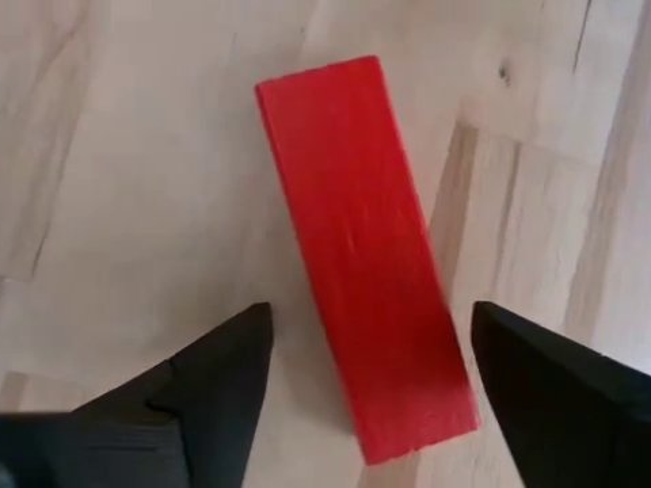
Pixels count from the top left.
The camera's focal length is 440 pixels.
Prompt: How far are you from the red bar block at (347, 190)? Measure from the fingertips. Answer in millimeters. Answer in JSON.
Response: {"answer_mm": 33}

